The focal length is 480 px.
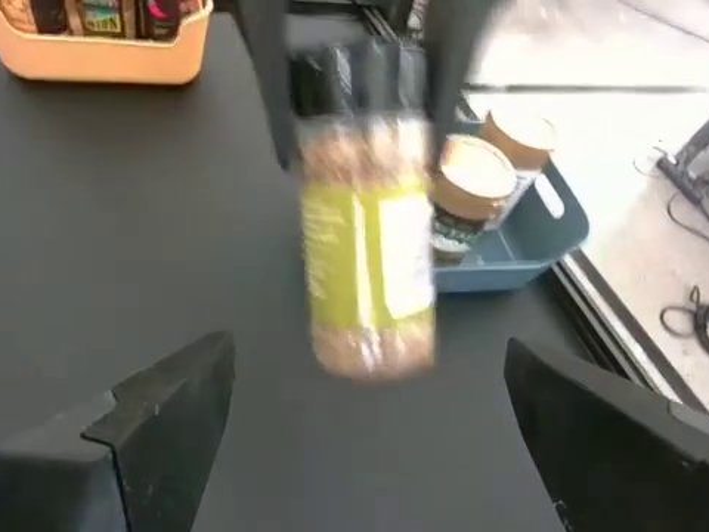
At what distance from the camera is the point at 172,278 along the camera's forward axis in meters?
0.35

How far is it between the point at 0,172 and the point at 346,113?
0.36 metres

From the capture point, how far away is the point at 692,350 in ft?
5.50

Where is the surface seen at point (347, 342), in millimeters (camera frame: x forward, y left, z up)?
(158, 2, -25)

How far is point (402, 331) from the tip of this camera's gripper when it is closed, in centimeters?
4.9

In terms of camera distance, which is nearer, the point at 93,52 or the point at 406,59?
the point at 406,59

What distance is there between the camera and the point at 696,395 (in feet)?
5.08

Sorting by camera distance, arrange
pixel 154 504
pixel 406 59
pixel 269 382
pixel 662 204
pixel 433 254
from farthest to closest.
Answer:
pixel 662 204 > pixel 433 254 > pixel 269 382 > pixel 406 59 > pixel 154 504

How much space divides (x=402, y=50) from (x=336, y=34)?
0.54 m

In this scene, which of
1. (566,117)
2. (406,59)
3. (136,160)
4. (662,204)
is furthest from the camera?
(566,117)

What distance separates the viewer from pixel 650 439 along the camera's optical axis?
6.7 cm

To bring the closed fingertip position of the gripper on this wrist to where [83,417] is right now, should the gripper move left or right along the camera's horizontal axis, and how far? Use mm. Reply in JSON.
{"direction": "left", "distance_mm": 42}

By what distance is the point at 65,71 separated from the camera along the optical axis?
0.43m

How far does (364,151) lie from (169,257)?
0.858 feet

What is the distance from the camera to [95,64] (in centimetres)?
43.0

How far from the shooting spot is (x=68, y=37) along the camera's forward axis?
405 millimetres

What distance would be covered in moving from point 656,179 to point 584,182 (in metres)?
0.45

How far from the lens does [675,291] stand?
1848 mm

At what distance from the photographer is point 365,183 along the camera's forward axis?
143 millimetres

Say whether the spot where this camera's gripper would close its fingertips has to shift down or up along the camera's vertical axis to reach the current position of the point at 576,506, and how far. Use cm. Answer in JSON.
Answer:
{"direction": "down", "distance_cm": 2.3}

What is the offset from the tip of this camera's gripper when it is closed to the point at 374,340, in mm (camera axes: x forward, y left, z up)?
(46, -1, -5)

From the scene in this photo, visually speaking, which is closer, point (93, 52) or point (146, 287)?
point (146, 287)

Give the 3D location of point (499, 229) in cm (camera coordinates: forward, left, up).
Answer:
(45.8, -13.7, 3.4)

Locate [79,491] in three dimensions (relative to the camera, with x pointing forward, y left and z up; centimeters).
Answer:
(4.8, 2.9, -2.4)

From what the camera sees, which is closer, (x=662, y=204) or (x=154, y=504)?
(x=154, y=504)

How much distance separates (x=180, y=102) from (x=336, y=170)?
39.2 centimetres
